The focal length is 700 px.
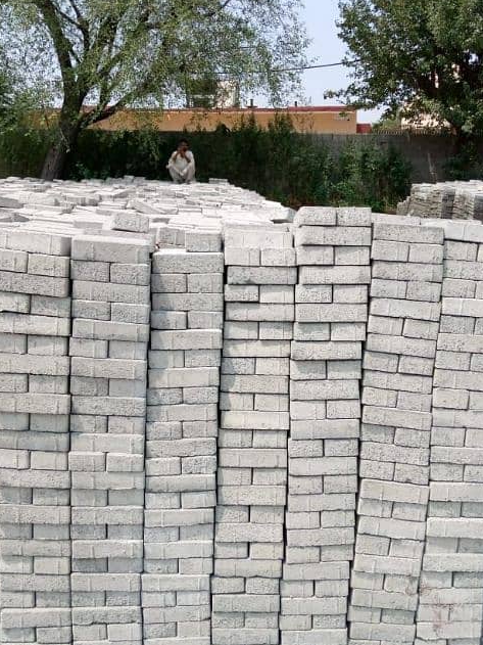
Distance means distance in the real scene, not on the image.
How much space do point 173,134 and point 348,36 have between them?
5734 millimetres

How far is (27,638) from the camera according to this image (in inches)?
130

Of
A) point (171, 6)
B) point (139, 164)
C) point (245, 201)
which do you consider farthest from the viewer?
point (139, 164)

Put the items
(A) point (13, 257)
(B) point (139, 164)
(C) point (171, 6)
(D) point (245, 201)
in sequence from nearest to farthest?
(A) point (13, 257) → (D) point (245, 201) → (C) point (171, 6) → (B) point (139, 164)

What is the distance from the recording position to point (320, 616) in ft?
11.1

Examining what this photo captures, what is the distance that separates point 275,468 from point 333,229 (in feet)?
3.70

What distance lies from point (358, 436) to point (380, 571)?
69 centimetres

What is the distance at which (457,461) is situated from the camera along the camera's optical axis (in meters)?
3.28

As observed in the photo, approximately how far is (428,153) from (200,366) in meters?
19.4

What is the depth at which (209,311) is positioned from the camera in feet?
10.2

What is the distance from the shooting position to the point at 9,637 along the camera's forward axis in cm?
331

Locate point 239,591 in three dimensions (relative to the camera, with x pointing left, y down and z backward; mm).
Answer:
(10, 1284, -3337)

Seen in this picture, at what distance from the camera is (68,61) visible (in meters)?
15.3

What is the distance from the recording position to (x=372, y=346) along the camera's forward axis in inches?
125

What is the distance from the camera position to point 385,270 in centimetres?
312

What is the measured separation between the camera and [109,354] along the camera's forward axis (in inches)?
120

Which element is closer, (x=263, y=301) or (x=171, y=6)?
(x=263, y=301)

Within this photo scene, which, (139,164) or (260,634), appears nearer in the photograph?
(260,634)

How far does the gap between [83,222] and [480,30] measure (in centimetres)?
1672

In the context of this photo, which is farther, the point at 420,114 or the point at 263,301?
the point at 420,114

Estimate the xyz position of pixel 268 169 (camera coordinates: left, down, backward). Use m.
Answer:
(-0.76, -4.36, -20.04)

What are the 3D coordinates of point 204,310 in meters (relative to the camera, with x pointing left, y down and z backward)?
(0.16, -0.05, -3.10)

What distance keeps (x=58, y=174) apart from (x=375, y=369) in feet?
50.9
